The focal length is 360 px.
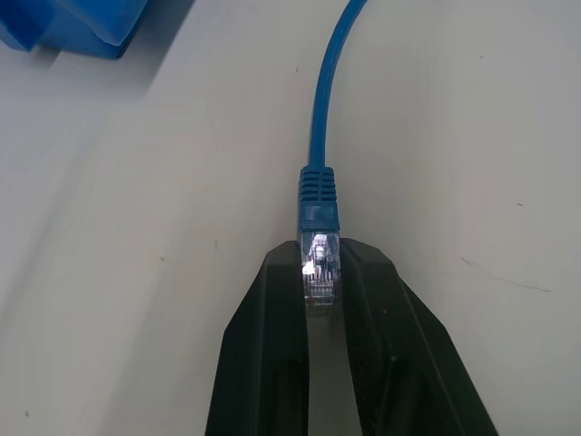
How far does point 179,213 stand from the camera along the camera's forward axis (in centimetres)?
11.8

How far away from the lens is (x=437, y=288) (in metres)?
0.104

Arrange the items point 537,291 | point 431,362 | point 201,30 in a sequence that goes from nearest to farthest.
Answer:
point 431,362 < point 537,291 < point 201,30

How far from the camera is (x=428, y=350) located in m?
0.062

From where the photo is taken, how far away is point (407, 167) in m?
0.116

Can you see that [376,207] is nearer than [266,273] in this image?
No

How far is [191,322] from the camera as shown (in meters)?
0.105

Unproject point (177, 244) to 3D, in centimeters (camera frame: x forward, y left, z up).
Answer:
(11.4, 3.6, -0.8)

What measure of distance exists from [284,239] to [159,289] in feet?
0.136

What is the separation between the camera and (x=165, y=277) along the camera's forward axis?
0.111m

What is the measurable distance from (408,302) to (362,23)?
0.358 feet

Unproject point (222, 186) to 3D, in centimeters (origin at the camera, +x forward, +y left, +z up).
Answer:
(11.9, 2.2, 1.1)

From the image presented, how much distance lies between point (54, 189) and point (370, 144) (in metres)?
0.114

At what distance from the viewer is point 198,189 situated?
4.72 inches

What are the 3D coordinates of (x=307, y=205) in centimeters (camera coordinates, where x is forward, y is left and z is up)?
(9.4, -0.4, 0.4)

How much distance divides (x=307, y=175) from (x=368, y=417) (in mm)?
59

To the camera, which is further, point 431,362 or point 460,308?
point 460,308

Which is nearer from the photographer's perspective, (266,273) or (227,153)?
(266,273)

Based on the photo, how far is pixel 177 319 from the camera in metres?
0.105

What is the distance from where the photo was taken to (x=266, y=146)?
121 millimetres

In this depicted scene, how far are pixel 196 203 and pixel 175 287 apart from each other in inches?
1.10

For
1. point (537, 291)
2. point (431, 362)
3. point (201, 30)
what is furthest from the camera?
point (201, 30)

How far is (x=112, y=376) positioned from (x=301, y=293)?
6.8 centimetres
